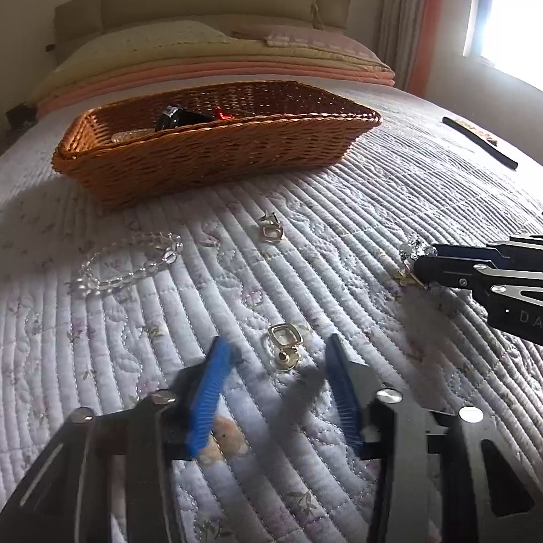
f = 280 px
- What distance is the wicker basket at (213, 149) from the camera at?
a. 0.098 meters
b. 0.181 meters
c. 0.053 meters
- b
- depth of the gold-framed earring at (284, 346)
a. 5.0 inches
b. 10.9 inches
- a
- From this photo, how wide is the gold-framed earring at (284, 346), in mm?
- 14 millimeters
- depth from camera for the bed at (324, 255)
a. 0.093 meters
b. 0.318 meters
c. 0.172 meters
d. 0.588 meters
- c
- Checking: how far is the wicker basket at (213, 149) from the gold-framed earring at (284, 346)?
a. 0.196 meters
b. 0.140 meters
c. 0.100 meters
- b
